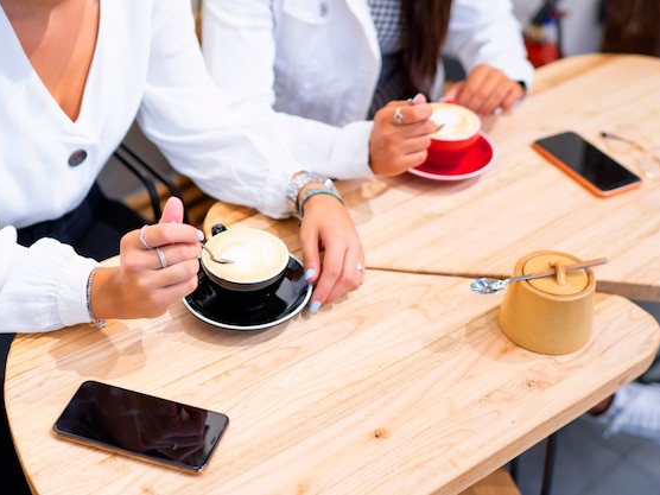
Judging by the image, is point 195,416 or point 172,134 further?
point 172,134

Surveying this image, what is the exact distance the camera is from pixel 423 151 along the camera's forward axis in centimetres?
143

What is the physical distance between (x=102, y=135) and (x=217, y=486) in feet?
2.40

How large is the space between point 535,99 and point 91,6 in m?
1.01

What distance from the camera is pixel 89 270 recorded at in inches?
44.9

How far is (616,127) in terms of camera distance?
166 centimetres

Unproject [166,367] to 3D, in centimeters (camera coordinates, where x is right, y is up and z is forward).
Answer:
(-24, -18, 111)

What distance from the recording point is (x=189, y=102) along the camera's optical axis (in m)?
1.49

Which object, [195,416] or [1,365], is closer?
[195,416]

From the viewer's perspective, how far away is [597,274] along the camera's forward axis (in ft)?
4.12

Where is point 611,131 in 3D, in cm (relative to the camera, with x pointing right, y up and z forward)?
(62, 25, 165)

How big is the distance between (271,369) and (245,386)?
0.15 feet

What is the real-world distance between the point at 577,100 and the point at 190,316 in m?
1.08

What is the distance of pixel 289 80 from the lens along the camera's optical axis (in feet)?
6.15

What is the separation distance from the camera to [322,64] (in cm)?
184

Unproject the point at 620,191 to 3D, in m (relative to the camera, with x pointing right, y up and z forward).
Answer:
(0.56, 0.11, 1.46)

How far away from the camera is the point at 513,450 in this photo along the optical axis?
3.36 feet

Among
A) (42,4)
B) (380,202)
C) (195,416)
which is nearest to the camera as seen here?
(195,416)

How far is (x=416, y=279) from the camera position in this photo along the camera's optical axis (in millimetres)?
1265

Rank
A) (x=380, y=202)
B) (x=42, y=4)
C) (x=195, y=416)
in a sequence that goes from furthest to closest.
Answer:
(x=380, y=202) → (x=42, y=4) → (x=195, y=416)

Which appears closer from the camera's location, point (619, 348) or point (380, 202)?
point (619, 348)

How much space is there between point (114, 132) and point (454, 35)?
1021mm

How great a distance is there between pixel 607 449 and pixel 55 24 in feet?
5.66
